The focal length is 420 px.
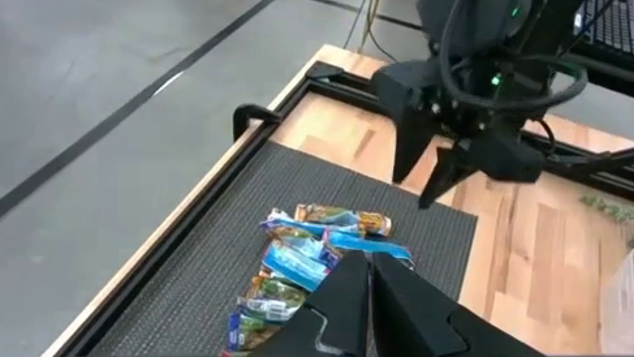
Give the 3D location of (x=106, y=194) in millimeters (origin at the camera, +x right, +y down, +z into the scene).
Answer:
(-818, 65, 1656)

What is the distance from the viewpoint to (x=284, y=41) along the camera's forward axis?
2.56m

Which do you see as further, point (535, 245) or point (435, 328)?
point (535, 245)

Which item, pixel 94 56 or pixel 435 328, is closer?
pixel 435 328

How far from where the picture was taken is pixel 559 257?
0.59m

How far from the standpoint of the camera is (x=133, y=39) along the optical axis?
244.6 cm

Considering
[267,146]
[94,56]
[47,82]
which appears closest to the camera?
[267,146]

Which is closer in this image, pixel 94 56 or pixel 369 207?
pixel 369 207

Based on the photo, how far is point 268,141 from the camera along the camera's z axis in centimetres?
70.7

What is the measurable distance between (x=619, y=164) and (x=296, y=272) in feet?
1.79

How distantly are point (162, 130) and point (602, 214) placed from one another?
174.4 cm

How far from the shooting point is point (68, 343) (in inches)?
17.48

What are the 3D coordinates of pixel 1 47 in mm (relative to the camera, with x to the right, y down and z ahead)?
(-1676, -695, 2308)

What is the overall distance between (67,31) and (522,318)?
2.76m

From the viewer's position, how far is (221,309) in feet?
1.63

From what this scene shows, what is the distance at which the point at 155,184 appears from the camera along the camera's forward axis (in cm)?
170.8

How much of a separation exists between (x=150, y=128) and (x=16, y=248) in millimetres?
723

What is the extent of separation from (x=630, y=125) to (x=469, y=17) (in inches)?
96.57

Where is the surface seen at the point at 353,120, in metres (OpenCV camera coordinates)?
(0.066, -0.104, 0.764)

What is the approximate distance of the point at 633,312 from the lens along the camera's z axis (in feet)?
1.50

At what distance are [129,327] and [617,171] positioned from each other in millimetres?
785

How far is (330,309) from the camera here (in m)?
0.07

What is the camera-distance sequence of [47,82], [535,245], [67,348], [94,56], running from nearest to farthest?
1. [67,348]
2. [535,245]
3. [47,82]
4. [94,56]
